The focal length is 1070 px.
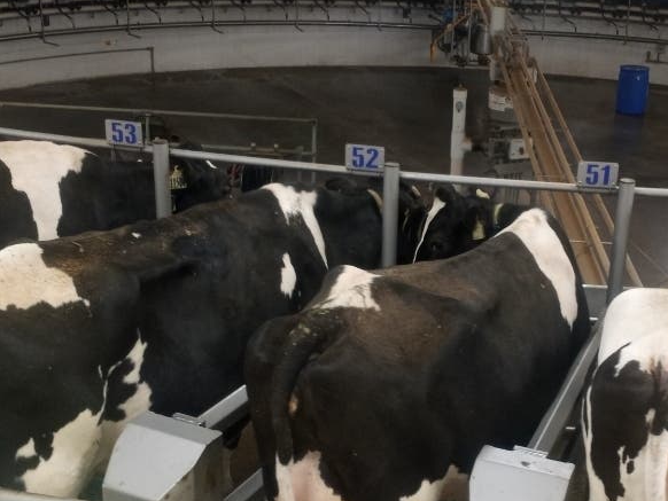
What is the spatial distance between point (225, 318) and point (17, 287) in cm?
89

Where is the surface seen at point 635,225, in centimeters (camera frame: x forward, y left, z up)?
(886, -255, 22)

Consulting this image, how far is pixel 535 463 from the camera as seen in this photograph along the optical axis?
2587mm

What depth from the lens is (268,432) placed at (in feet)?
10.7

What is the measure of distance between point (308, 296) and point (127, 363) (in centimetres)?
101

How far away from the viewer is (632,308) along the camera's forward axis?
3.08 meters

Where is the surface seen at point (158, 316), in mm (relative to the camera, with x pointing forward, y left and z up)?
(3787, 601, -232)

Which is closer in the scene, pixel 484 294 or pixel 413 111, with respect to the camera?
pixel 484 294

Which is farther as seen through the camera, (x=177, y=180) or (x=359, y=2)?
(x=359, y=2)

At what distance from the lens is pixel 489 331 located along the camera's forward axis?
3.48 metres

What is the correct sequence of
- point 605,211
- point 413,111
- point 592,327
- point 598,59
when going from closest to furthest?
1. point 592,327
2. point 605,211
3. point 413,111
4. point 598,59

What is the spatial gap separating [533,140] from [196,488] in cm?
666

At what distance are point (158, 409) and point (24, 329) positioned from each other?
2.21 feet

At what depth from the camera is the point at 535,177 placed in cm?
854

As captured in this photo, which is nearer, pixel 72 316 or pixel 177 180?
pixel 72 316

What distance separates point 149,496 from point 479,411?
3.59 feet

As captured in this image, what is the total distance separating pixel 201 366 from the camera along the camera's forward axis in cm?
394

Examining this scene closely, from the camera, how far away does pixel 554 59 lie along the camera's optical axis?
15.1 m

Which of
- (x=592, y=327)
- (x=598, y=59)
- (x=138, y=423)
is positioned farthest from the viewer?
(x=598, y=59)

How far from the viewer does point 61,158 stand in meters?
5.23

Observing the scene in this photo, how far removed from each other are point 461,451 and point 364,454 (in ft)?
1.28

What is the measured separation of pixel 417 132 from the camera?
38.4 ft

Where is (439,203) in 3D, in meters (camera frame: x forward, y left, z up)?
(4.80, -0.48, 0.21)
